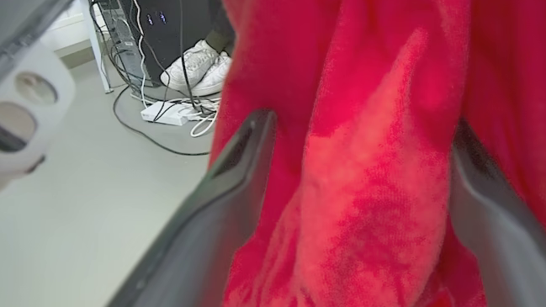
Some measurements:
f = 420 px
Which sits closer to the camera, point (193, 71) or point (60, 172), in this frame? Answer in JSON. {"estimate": "point (60, 172)"}
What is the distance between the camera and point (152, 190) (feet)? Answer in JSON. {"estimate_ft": 4.0}
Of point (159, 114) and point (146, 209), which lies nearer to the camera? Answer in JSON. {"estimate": "point (146, 209)"}
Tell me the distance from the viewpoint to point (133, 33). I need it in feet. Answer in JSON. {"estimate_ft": 5.9}
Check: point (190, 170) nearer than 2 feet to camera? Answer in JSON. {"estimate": false}
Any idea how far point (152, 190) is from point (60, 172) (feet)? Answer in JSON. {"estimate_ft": 1.3}
